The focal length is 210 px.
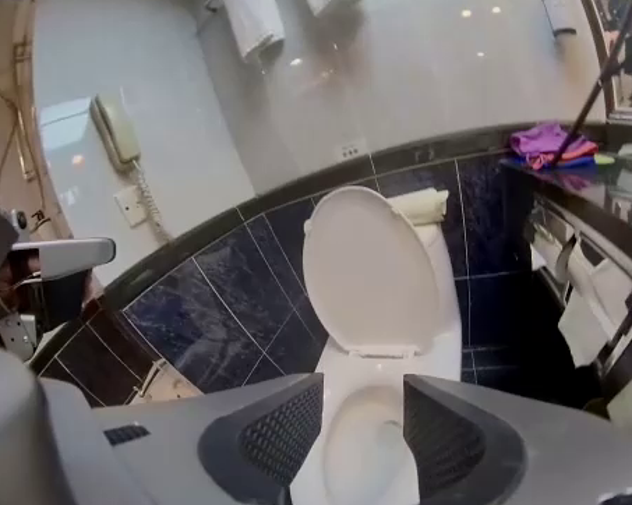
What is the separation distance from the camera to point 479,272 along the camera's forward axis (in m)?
0.570

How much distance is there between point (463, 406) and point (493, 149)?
0.626 meters

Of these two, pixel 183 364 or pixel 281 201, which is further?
pixel 281 201

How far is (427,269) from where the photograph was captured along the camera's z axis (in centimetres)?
41.2

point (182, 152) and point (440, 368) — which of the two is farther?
point (182, 152)

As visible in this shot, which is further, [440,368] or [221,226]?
[221,226]

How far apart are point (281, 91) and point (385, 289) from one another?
66.3 cm

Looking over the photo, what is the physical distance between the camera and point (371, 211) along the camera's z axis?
45.3 centimetres

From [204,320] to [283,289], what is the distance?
0.357 m

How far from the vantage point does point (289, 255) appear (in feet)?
2.981

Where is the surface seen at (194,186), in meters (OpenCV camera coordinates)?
(-0.375, -0.202, 0.622)

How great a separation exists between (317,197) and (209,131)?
44.0 cm

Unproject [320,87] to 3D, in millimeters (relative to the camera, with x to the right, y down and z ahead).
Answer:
(-9, -474, 535)

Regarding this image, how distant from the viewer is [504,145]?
381 mm

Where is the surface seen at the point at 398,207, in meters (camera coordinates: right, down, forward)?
(0.214, -0.124, 0.524)

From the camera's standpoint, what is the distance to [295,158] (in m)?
0.680

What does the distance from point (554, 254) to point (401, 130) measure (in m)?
0.471

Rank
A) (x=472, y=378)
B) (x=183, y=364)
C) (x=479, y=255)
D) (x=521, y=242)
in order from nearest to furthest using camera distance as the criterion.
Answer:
(x=521, y=242) < (x=183, y=364) < (x=479, y=255) < (x=472, y=378)

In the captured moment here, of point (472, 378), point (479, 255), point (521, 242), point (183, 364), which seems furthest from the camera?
point (472, 378)

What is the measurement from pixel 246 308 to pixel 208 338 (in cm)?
16.3

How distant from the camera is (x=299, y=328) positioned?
0.906 m

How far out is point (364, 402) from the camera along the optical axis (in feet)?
1.652

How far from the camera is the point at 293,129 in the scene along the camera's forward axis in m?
0.631
